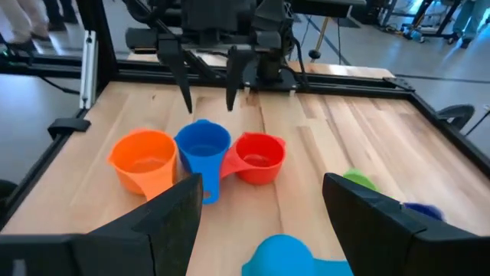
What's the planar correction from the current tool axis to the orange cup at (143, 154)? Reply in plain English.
The in-plane displacement from the gripper axis to the orange cup at (143, 154) amounts to 16.4 centimeters to the left and 9.9 centimeters down.
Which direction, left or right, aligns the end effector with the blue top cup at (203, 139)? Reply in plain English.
Left, no doubt.
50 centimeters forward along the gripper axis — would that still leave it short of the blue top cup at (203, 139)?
no
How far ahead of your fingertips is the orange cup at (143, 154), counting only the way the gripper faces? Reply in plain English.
Around 25.3 centimeters to go.
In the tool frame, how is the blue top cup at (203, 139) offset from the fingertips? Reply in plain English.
Go 7.7 centimeters to the left, 8.7 centimeters down and 28.8 centimeters forward.
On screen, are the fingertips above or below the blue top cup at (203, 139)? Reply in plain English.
In the photo, the fingertips are below the blue top cup at (203, 139).
